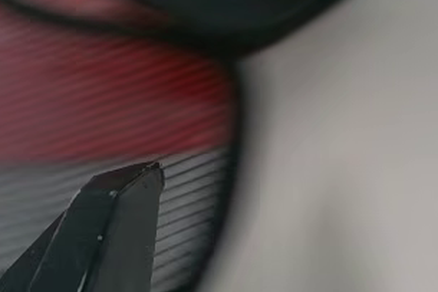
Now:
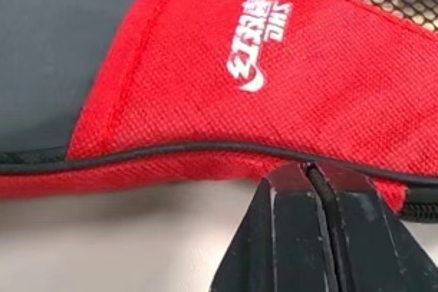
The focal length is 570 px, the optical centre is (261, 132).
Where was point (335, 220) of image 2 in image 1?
on the gripper
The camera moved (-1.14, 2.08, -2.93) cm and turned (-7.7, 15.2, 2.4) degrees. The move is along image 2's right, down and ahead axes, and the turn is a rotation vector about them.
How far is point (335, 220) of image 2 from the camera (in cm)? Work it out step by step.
In image 1: it moves with the camera, so can't triangulate
Depth by eye ≈ 7.3 cm
